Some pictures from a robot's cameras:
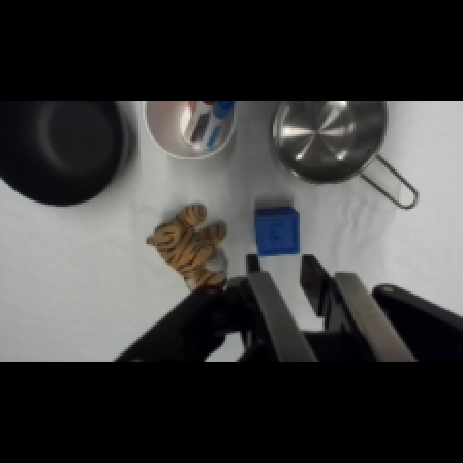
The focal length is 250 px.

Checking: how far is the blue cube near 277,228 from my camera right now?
~33.1 cm
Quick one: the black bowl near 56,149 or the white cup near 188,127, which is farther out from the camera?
The black bowl
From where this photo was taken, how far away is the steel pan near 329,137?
~34.8 cm
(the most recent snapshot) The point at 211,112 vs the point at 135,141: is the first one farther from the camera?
No
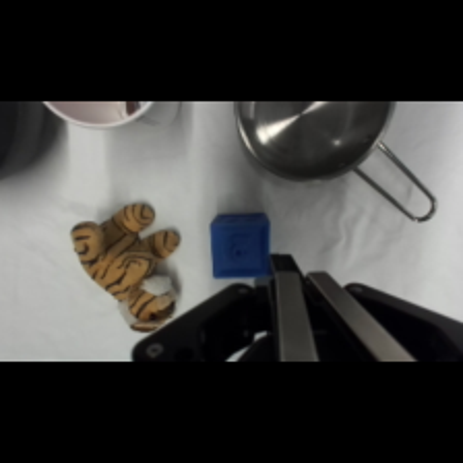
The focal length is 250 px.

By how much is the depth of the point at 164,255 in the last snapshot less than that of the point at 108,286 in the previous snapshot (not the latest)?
13.8 cm
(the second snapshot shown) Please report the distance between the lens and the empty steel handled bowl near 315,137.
~26.4 cm
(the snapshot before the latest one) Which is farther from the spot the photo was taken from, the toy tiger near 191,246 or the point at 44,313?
The point at 44,313
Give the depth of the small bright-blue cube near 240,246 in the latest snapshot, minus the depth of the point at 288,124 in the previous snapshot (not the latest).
-10.4 cm
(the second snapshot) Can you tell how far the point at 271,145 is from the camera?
~26.7 cm
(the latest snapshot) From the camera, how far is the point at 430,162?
~26.7 cm
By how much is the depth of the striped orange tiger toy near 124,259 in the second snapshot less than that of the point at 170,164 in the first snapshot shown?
12.6 cm
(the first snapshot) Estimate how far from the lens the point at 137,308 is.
~43.0 cm
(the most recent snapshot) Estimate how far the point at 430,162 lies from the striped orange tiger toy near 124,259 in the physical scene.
~33.2 cm
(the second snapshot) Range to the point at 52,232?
~30.2 cm
